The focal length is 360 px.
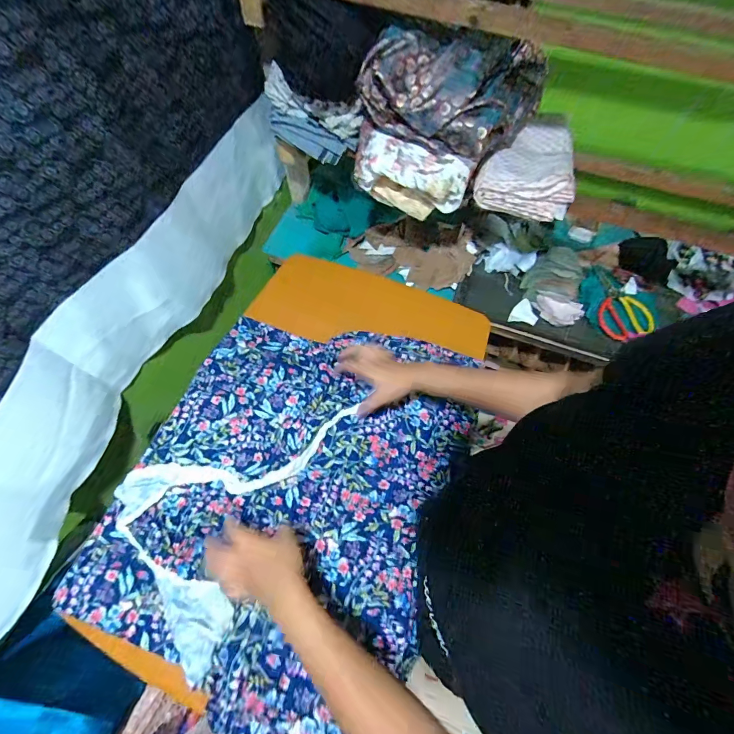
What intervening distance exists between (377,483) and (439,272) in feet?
1.85

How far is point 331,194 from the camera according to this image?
1.00 meters

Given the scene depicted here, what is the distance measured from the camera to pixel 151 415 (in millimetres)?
879

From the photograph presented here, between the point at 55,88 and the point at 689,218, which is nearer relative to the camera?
the point at 55,88

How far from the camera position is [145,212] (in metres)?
0.62

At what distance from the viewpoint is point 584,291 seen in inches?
34.04

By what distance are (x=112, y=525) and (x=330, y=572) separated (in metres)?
0.34

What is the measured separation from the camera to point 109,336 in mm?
700

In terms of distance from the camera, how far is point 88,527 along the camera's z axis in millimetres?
759

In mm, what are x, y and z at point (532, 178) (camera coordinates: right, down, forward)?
(300, -342, 651)

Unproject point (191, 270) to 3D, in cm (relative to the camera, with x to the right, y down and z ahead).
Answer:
(-39.5, -21.6, 80.6)

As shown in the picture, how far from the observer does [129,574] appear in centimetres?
52.6

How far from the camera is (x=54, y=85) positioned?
443 millimetres

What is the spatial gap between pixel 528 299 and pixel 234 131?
0.79 meters

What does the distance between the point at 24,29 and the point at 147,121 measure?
0.624 feet

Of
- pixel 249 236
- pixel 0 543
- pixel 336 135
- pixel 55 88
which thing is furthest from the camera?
pixel 249 236

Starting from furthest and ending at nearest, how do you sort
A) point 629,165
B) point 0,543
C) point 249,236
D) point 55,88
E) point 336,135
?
1. point 249,236
2. point 629,165
3. point 336,135
4. point 0,543
5. point 55,88

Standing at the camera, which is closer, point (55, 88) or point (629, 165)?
point (55, 88)

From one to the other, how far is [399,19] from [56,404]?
0.84 meters

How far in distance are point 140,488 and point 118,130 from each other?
1.803 feet

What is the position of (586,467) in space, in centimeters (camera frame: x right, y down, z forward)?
(33.6, 15.4, 55.0)

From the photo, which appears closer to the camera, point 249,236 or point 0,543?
point 0,543

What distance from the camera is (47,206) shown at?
19.14 inches
